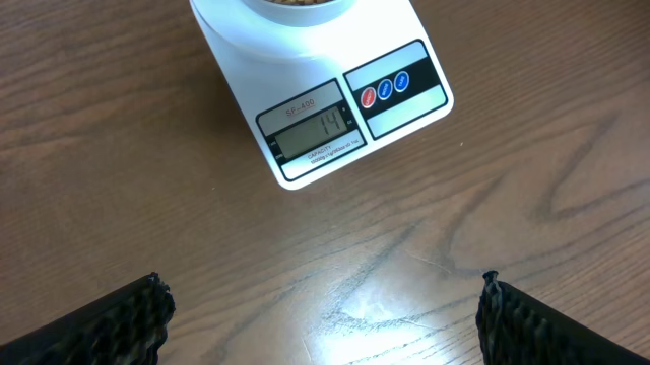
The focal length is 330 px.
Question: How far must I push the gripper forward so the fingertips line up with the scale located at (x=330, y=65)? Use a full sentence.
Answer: The axial distance from the jaws to the scale located at (x=330, y=65) is 0.188 meters.

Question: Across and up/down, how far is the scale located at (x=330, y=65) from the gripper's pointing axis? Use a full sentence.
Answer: To line the gripper up with the scale located at (x=330, y=65) in its own frame, it should move 0.002 meters right and 0.043 meters up.

